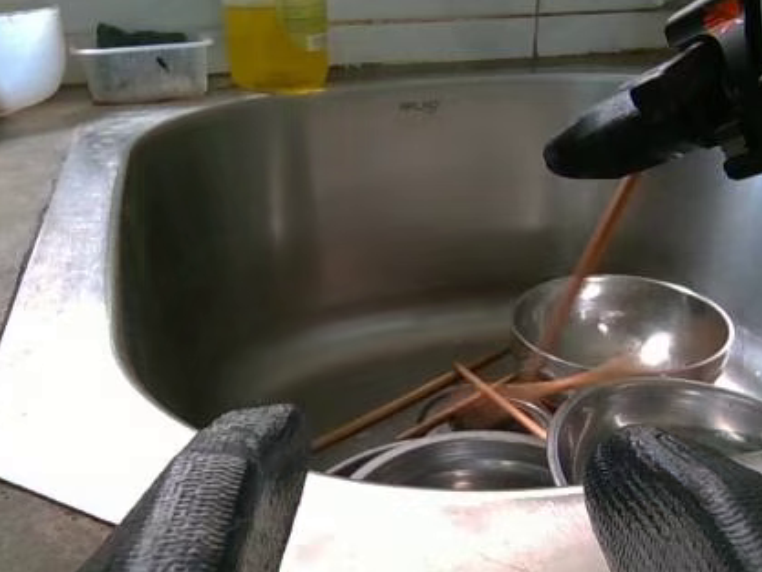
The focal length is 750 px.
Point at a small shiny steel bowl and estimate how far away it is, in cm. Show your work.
Position in the image: (675, 333)
Opposite edges: (514, 322), (733, 330)
Apparent span = sqrt((733 - 514)**2 + (330 - 322)**2) = 219 px
Real span ~ 14.3 cm
Depth = focal length * real span / apparent span = 750 * 14.3 / 219 = 49.0 cm
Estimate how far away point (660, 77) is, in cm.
25.2
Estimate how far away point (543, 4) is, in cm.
60.2
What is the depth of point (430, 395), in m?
0.545
